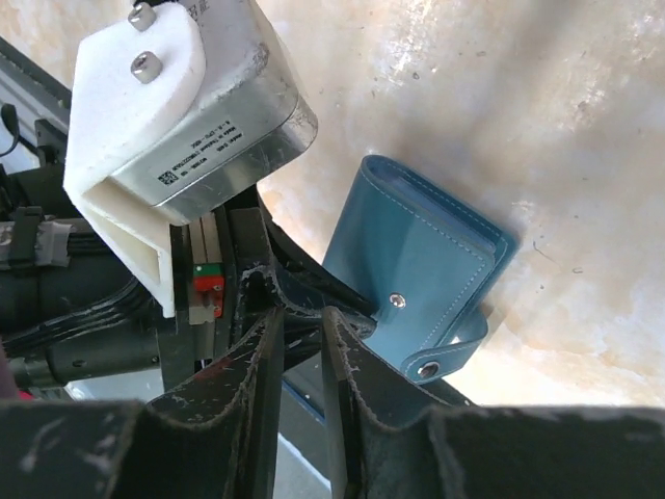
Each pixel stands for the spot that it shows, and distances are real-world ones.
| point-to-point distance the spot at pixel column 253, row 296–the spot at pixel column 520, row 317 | 12.5 centimeters |
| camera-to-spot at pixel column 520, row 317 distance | 20.2 centimeters |
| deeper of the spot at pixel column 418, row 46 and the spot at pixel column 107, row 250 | The spot at pixel column 418, row 46 |
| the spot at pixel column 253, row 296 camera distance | 14.1 centimeters |
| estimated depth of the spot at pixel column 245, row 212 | 13.5 centimeters |
